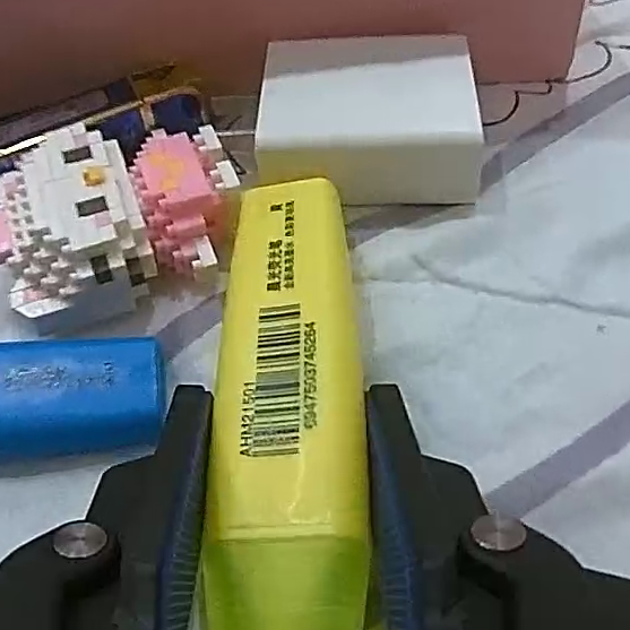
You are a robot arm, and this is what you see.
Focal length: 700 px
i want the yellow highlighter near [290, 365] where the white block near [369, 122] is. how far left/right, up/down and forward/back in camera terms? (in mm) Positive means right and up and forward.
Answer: +17, +46, +35
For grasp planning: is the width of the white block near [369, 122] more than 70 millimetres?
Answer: No
